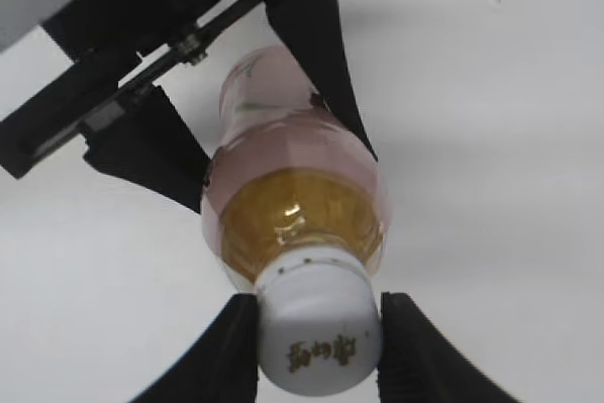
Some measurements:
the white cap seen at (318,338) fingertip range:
0.017 meters.
